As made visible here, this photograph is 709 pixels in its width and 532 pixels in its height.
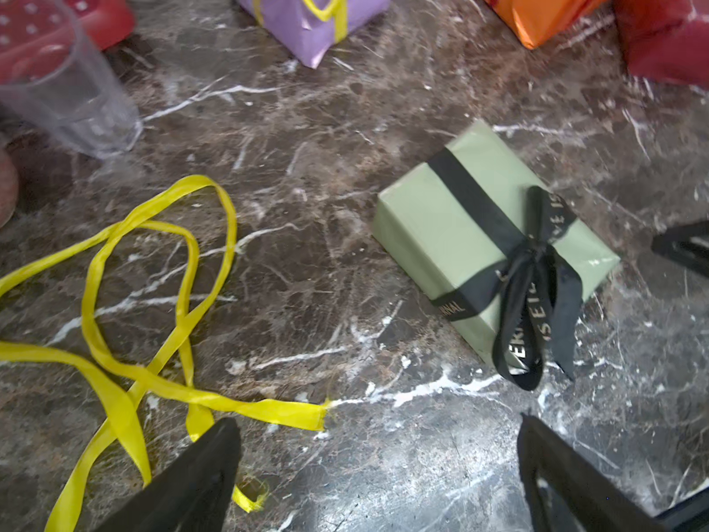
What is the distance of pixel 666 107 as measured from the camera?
0.364 meters

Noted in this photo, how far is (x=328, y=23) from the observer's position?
0.324m

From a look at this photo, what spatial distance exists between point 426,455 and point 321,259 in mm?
192

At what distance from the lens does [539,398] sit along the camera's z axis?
0.887 feet

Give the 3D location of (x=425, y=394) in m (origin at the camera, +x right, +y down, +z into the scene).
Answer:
(0.065, 0.110, 0.268)

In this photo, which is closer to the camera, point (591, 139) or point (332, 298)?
point (332, 298)

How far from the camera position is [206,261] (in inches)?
11.42

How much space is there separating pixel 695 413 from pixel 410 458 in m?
0.294

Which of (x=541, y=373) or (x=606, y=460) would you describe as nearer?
(x=541, y=373)

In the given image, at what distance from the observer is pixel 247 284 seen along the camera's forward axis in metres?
0.287

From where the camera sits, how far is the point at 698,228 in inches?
8.79

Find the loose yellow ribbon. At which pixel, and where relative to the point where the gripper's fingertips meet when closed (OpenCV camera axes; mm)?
[272, 408], offset (-75, 62, 161)

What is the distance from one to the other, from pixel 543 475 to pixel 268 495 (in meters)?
0.239

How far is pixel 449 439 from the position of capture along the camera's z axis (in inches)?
10.23

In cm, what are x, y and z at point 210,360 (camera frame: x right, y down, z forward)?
(-12.4, 7.7, 26.9)

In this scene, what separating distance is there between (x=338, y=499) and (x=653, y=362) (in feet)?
1.094

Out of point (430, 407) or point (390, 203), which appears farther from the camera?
point (430, 407)

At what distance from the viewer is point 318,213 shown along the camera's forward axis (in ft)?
1.007
